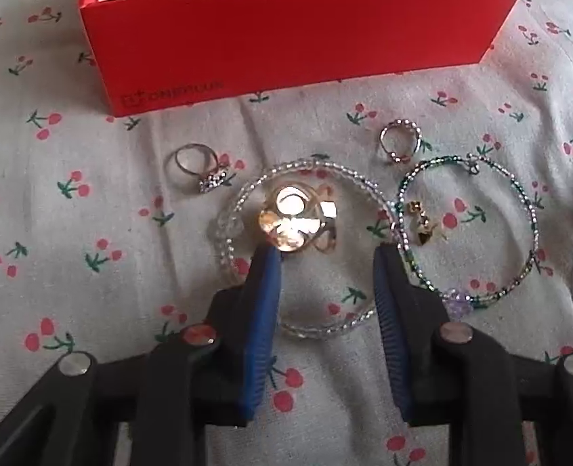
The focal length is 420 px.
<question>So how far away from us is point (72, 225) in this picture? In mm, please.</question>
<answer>131</answer>
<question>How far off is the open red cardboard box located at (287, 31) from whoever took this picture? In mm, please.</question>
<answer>134</answer>
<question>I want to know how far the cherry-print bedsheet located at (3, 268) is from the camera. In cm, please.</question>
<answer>12.2</answer>
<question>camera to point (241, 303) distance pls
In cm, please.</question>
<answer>8.9</answer>
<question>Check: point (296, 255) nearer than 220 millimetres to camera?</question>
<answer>yes</answer>
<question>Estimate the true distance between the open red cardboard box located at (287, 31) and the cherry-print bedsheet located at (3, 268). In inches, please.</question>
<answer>5.2</answer>
